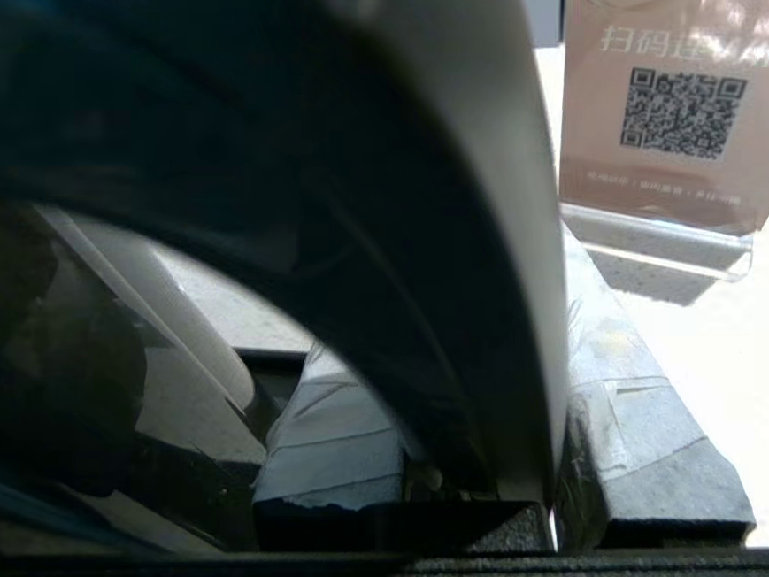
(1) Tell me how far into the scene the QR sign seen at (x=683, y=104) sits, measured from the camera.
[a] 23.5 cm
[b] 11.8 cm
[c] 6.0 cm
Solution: [a] 23.5 cm
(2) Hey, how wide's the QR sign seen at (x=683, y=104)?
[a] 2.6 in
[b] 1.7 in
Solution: [b] 1.7 in
